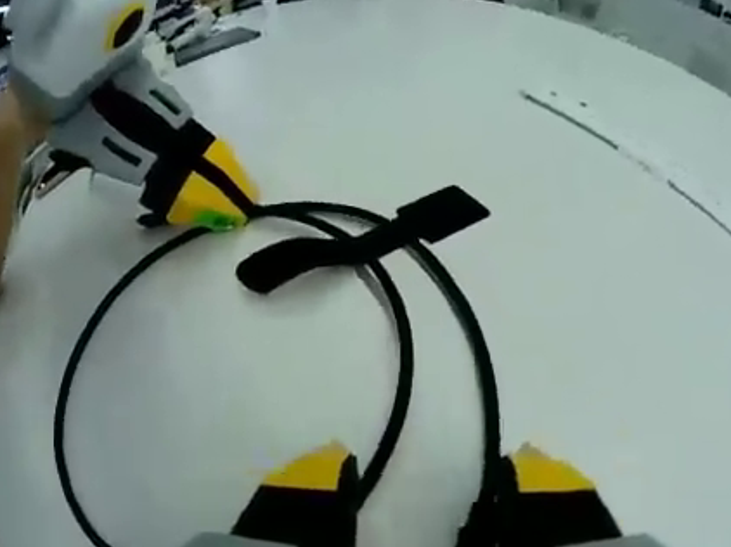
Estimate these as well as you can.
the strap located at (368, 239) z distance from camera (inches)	7.5
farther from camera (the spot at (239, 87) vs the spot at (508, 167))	spot at (239, 87)
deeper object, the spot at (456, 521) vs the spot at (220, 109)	spot at (220, 109)
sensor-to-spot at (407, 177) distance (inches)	9.0
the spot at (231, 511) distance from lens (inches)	4.4
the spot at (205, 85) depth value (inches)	17.8
